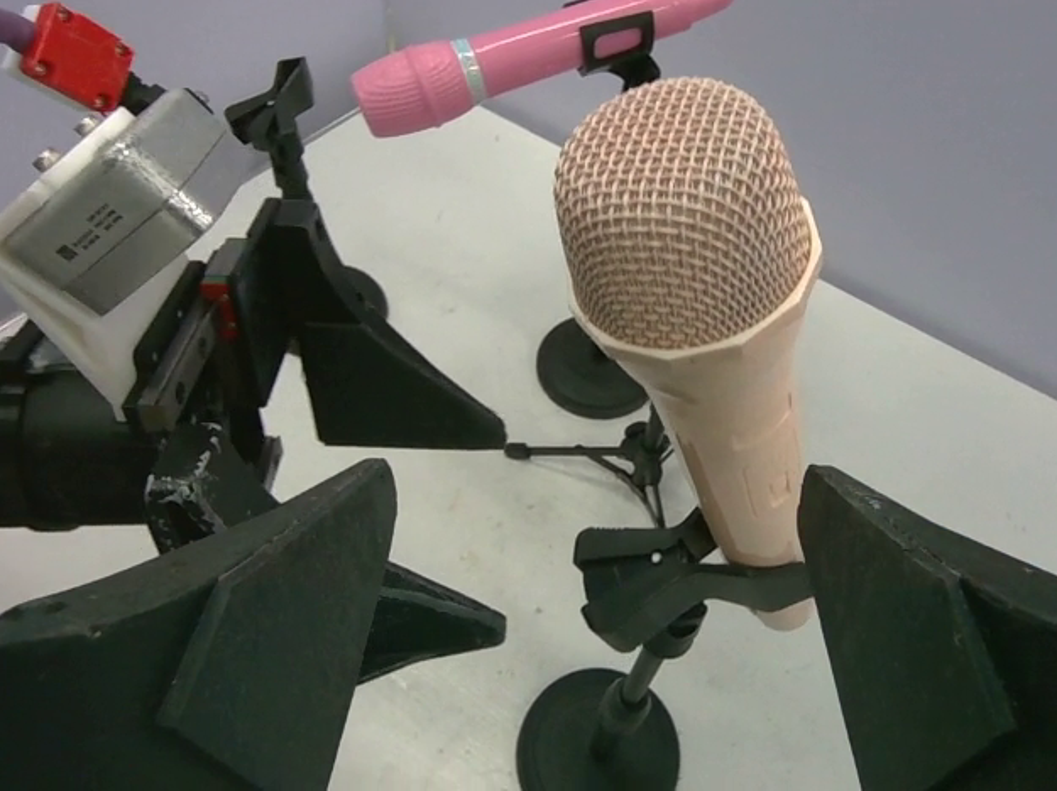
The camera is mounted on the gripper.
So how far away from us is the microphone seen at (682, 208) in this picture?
11.5 centimetres
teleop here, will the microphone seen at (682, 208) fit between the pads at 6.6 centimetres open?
yes
